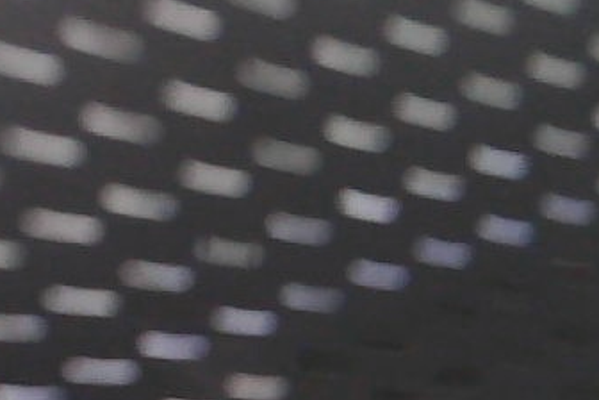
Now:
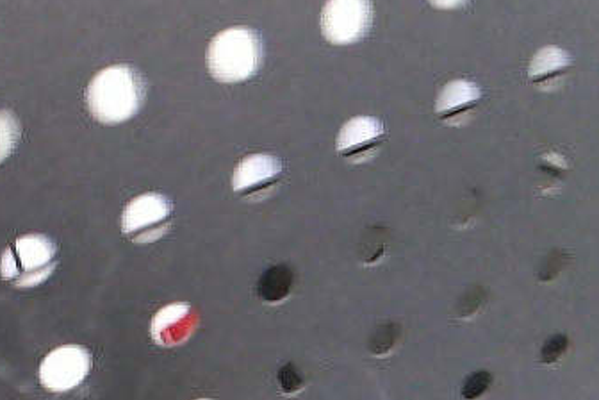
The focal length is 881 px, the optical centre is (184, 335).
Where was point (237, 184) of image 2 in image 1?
[349, 286]
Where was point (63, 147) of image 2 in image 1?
[248, 264]
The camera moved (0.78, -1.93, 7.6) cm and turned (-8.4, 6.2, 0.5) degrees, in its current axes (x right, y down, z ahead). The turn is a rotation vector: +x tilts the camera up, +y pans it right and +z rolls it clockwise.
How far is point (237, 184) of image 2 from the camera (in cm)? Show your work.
In image 1: (349, 286)
Lens distortion: small
With the camera's turn undone = (349, 286) rotated by (8.4, -6.2, -0.5) degrees = (253, 155)
Disparity in y = 155 - 184 = -29 px
Pixels from centre = 155 - 335 = -180 px
Depth = (focal length * move down - pixels from centre * move ahead) / disparity = (881 * (-1.93) - (-180) * 7.6) / (-29) = (-1700.33 - (-1368)) / (-29) = -332.33 / (-29) = 11.5 cm
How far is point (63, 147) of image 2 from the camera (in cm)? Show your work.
In image 1: (248, 264)
Lens distortion: small
With the camera's turn undone = (248, 264) rotated by (8.4, -6.2, -0.5) degrees = (152, 131)
Disparity in x = 152 - 63 = 89 px
Pixels from centre = 152 - 184 = -32 px
Depth = (focal length * move right - pixels from centre * move ahead) / disparity = (881 * 0.78 - (-32) * 7.6) / 89 = (687.18 - (-243.2)) / 89 = 930.38 / 89 = 10.5 cm
